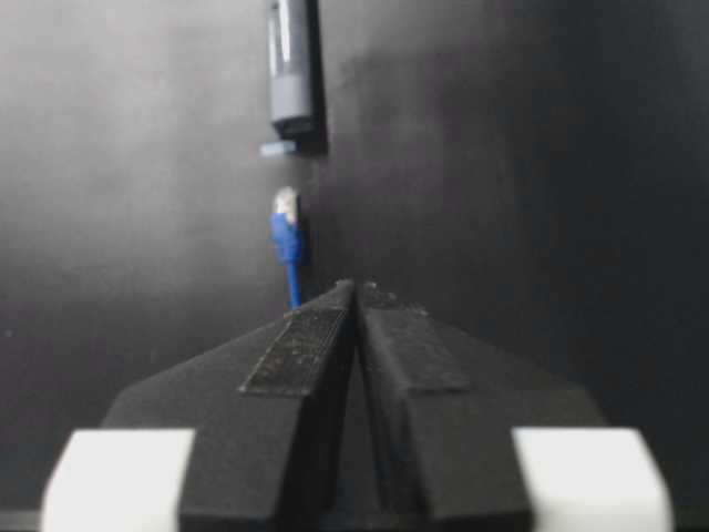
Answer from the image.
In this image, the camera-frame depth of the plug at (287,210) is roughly 347 mm.
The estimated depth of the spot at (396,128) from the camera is 364 mm.
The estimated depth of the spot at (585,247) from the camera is 340 mm.
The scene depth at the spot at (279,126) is 363 mm.
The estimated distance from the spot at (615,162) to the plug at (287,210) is 161 mm.
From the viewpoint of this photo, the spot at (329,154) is 363 mm away.
